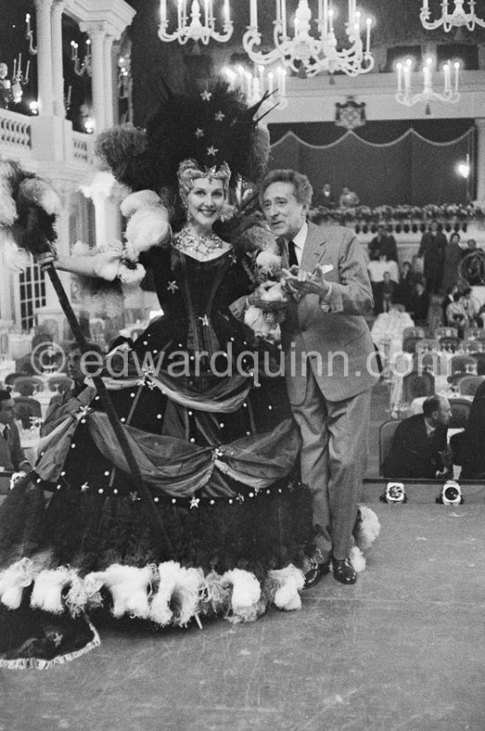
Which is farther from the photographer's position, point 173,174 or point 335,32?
point 335,32

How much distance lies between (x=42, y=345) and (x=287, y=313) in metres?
7.23

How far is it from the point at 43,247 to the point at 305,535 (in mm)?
1440

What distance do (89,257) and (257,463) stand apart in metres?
0.98

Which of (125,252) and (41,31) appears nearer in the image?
(125,252)

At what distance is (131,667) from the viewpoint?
3092mm

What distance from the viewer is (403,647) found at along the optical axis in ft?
10.5

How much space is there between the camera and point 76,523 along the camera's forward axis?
3494 millimetres

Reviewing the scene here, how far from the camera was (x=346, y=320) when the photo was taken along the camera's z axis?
12.6 feet

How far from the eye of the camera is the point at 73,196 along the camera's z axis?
1602cm

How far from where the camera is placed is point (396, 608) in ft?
11.6

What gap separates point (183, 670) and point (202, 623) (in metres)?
0.38

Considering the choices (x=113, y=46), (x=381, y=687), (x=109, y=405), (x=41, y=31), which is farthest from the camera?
(x=113, y=46)

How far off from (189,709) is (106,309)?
1.55 metres

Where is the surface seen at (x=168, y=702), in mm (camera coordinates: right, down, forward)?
(-213, 973, 2854)

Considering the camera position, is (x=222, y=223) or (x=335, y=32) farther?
(x=335, y=32)

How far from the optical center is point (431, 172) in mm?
23406

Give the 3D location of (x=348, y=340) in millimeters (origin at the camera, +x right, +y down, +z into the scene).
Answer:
(411, -96, 3822)

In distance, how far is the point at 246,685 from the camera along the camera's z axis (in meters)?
2.96

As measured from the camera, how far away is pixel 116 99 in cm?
1803

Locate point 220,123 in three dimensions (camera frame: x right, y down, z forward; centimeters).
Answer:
(-9, -93, 379)

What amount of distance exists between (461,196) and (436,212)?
8.30 feet

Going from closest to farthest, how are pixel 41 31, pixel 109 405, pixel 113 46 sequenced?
pixel 109 405
pixel 41 31
pixel 113 46
